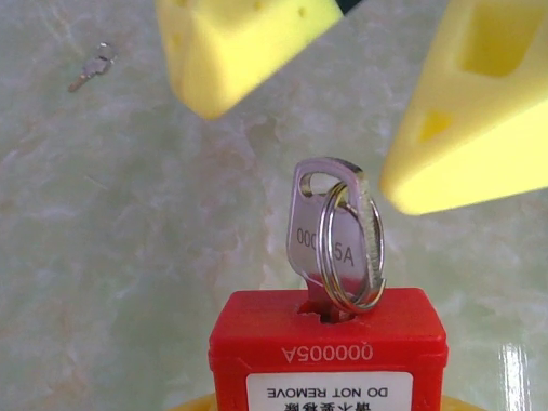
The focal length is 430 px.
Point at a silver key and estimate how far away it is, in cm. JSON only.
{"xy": [336, 233], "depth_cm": 7.0}
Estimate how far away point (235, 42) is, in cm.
11.6
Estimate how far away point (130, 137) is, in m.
0.371
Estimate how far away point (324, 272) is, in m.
0.070
